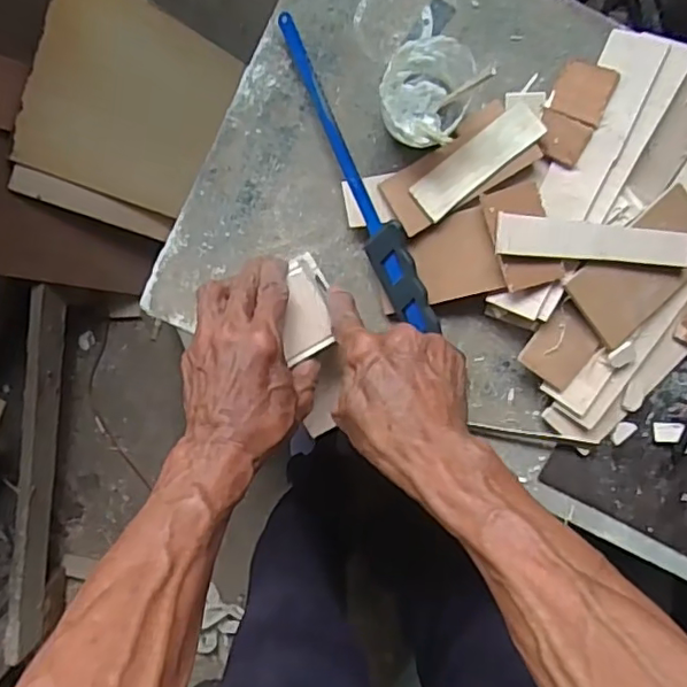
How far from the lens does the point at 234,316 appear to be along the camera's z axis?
0.422 m

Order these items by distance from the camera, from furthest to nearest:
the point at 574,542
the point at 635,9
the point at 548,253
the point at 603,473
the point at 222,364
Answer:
the point at 635,9, the point at 603,473, the point at 548,253, the point at 222,364, the point at 574,542

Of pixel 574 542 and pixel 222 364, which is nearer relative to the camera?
pixel 574 542

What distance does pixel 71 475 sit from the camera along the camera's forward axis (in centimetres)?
111.3

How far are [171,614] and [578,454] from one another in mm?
327

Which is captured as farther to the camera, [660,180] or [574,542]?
[660,180]

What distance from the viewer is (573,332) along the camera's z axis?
1.565 feet

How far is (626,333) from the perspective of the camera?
0.471 meters

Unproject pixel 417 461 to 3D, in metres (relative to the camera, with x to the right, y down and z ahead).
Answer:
(0.041, 0.065, 0.359)

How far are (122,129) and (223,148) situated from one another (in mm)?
468

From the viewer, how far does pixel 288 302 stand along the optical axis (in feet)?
1.515

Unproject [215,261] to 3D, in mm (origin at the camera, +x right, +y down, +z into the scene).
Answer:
(-98, -63, 502)

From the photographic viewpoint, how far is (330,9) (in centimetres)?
47.5

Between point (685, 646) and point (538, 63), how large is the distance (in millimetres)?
385

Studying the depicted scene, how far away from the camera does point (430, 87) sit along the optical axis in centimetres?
47.4

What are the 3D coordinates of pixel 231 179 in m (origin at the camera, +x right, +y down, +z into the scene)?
(-0.084, -0.123, 0.493)

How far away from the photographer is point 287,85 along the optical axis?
1.583ft

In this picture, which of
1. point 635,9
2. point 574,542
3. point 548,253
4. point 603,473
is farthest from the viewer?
point 635,9

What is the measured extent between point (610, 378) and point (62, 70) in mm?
735

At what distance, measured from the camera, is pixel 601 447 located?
503 mm

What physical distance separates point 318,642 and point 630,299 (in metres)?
0.381

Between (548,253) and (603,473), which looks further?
(603,473)

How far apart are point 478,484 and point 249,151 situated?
11.73 inches
